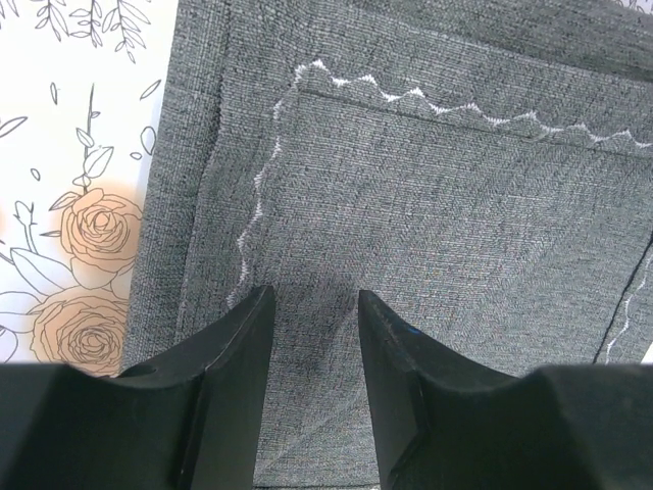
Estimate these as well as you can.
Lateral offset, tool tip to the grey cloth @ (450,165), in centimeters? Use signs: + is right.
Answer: +5.2
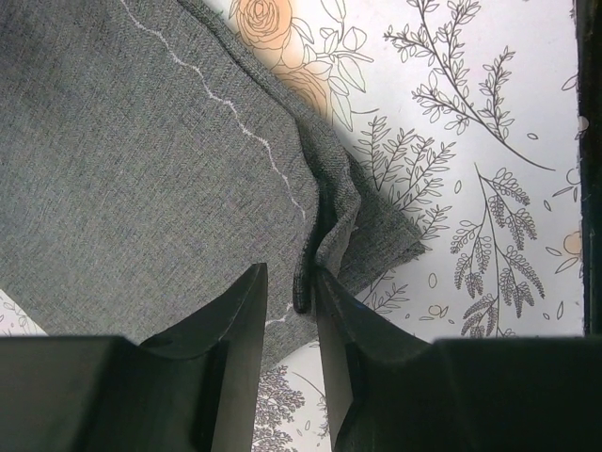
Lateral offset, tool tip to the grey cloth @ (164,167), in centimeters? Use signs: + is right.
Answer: -6.8
